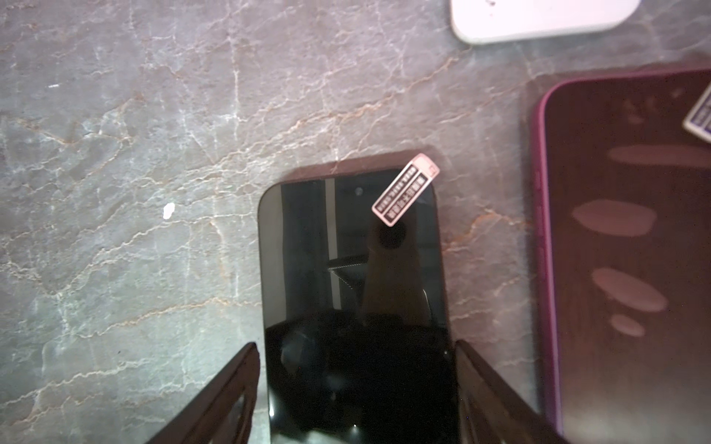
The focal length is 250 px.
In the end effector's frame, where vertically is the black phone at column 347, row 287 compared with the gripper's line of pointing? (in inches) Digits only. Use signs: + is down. -0.8
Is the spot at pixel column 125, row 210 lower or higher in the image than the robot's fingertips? higher
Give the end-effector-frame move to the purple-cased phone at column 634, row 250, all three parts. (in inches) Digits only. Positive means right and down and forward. [+3.8, -1.6, +0.3]
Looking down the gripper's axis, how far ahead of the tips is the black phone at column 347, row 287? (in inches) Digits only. 0.5
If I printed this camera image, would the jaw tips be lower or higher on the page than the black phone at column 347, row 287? lower
